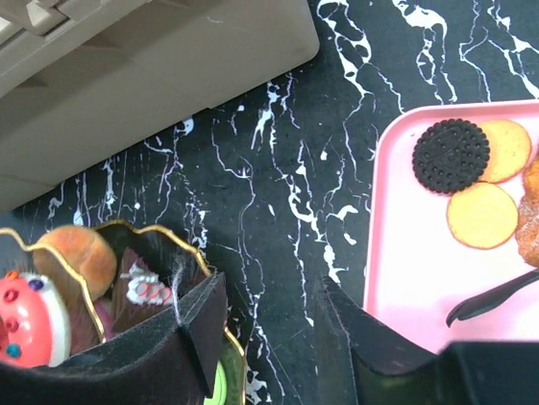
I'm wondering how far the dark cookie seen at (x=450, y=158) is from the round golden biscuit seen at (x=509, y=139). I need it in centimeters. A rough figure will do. approx 4 cm
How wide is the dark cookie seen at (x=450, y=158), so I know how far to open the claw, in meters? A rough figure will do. 0.05 m or so.
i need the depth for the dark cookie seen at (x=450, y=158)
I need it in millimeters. Its depth is about 272 mm.
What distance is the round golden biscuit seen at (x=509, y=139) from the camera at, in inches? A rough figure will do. Looks like 10 in.
